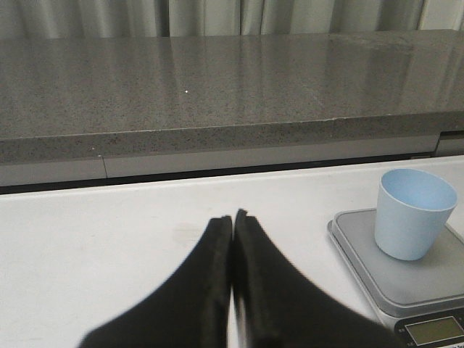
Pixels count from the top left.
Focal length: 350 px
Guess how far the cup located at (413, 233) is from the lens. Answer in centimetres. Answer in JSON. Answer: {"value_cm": 37.5}
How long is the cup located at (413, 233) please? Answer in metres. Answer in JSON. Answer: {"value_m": 0.101}
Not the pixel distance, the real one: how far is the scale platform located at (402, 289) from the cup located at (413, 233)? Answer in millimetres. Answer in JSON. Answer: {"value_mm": 59}
